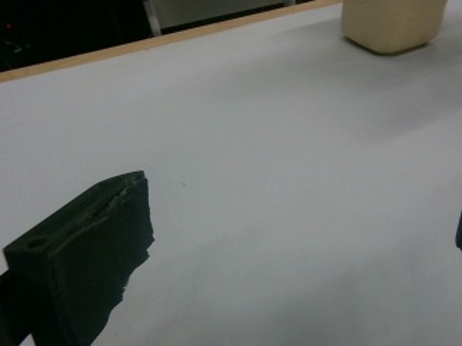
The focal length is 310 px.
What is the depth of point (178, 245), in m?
0.165
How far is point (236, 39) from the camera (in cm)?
37.4
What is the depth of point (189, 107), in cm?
26.6
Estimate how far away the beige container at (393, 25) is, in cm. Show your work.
Physical size ≈ 9.7 cm
Edges: (342, 27), (441, 27)
Size in the image = 441 − 342 = 99 px
Depth = focal length × physical size ÷ size in the image = 310 × 9.7 ÷ 99 = 30.4 cm
